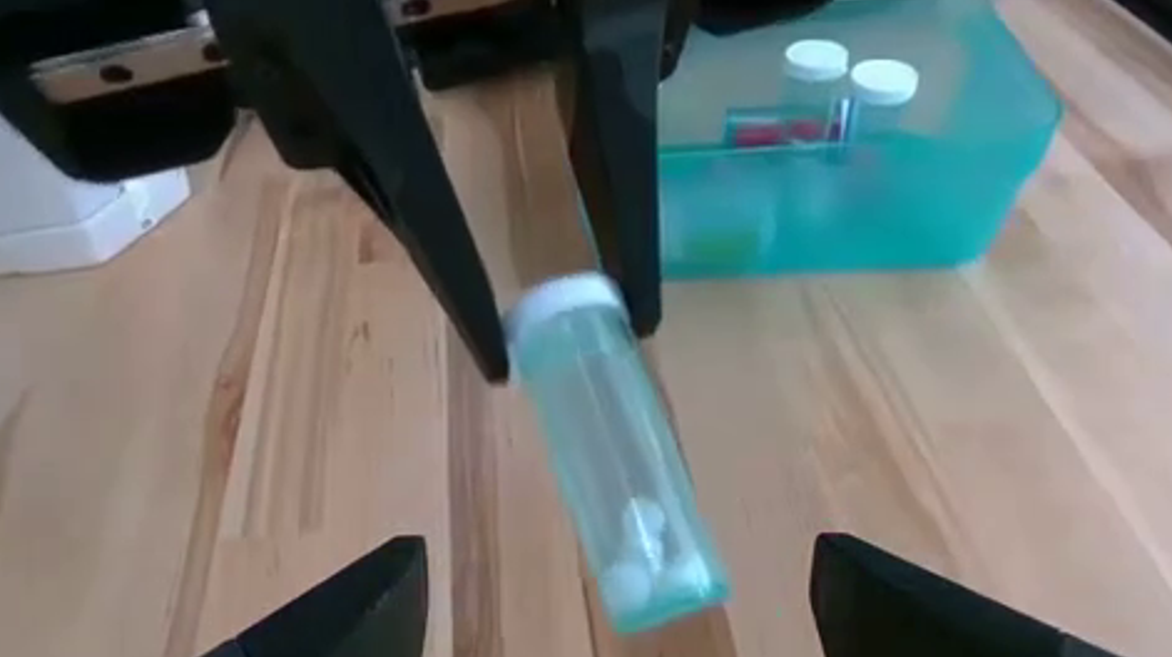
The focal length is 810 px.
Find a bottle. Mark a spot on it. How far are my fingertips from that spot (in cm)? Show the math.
Where the fingertips would meet: at (632, 565), depth ~ 10.9 cm
Bottle: at (583, 379), depth ~ 14.6 cm
Forward = object depth - fingertip depth = 14.6 - 10.9 = 3.7 cm
Right of the fingertips ~ -0.5 cm
Down from the fingertips ~ -2.7 cm
Total distance = sqrt(forward**2 + right**2 + down**2) = sqrt(3.7**2 + (-0.5)**2 + (-2.7)**2) = 4.6 cm
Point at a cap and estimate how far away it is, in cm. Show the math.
Pixel: (882, 78)
Edge pixels: (852, 83), (916, 83)
Apparent span = 916 - 852 = 64 px
Real span ~ 2.5 cm
Distance = focal length * real span / apparent span = 810 * 2.5 / 64 = 31.6 cm
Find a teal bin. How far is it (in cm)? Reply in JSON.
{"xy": [882, 200], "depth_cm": 31.3}
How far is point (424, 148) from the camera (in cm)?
14.4
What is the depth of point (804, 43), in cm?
34.7
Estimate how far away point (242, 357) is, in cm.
34.9
